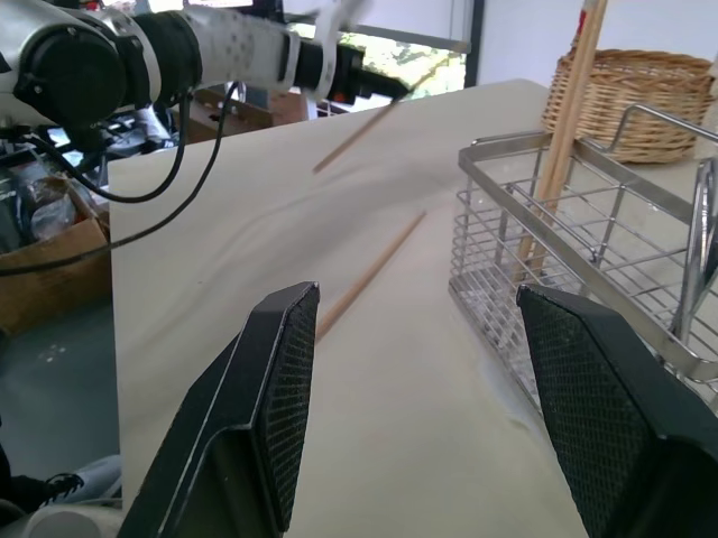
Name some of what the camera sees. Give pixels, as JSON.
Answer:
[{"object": "wire basket", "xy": [582, 258]}]

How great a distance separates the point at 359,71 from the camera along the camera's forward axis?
42.3 cm

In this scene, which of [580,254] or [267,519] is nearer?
[267,519]

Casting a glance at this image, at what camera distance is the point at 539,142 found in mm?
309

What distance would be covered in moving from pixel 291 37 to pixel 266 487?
403mm

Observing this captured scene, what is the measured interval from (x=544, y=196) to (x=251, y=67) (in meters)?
0.26

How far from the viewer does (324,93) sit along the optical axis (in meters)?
0.42

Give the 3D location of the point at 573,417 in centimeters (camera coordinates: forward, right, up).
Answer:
(7.4, 3.7, -2.5)

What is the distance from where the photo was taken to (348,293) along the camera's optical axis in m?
0.41

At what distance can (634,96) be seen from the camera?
52.6 centimetres

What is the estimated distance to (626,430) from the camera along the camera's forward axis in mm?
60

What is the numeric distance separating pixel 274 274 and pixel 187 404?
37.5 centimetres

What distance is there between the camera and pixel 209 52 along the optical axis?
1.118 feet

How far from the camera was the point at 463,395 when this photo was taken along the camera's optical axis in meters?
0.31

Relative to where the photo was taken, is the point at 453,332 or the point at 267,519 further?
the point at 453,332

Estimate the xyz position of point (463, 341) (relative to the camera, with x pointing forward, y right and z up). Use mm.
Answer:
(353, 89, -58)

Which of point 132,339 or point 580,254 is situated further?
point 132,339

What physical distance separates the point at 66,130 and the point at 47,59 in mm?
42
